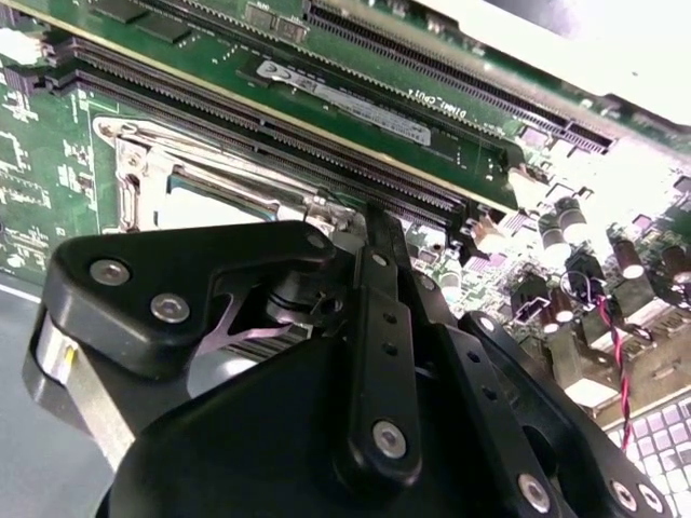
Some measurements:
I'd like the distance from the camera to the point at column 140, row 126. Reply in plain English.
The depth of the point at column 140, row 126 is 14.7 cm.

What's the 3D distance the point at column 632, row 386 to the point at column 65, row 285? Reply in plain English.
Straight-line distance, the point at column 632, row 386 to the point at column 65, row 285: 18.0 cm.

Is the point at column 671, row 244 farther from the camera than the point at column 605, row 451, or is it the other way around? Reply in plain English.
Comparing the point at column 671, row 244 with the point at column 605, row 451, the object at greater depth is the point at column 671, row 244.

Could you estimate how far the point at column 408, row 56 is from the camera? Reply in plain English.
Seen from the camera, the point at column 408, row 56 lies at a depth of 10.9 cm.

